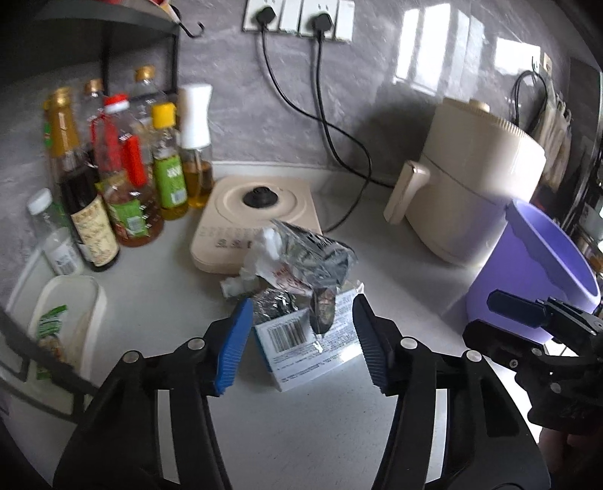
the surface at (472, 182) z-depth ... 253 mm.
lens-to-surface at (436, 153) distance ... 312 mm.
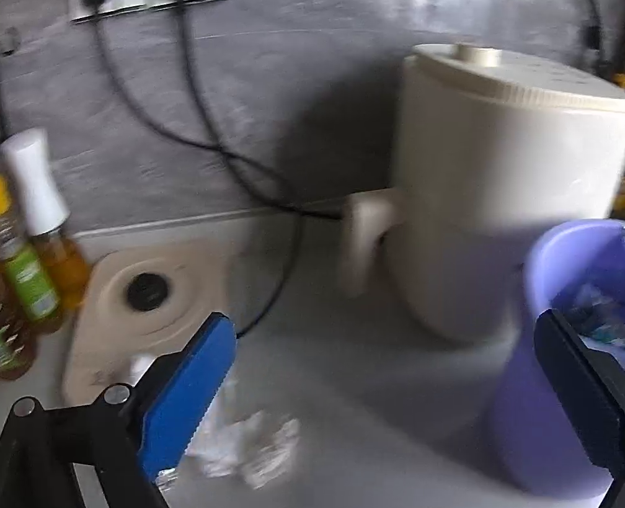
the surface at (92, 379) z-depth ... 300 mm.
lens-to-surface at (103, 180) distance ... 402 mm.
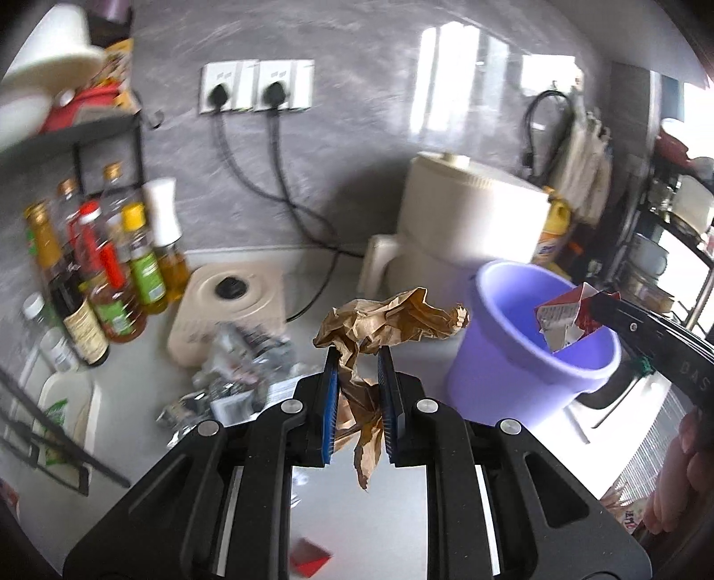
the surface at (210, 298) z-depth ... 390 mm.
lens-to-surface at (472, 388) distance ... 264 mm.
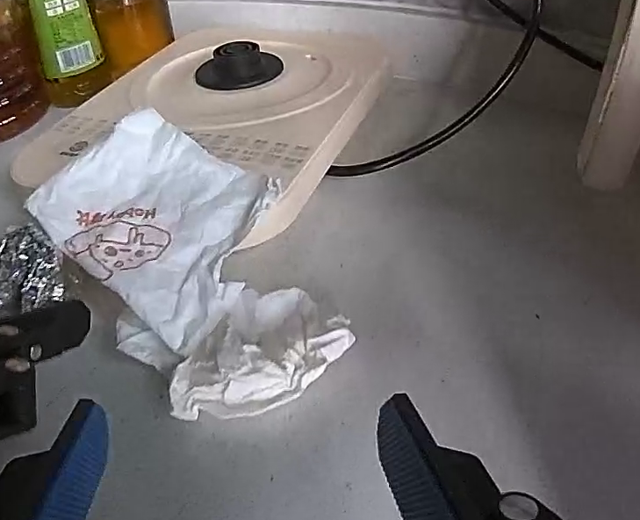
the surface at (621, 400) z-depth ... 178 mm.
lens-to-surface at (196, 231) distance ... 207 mm.
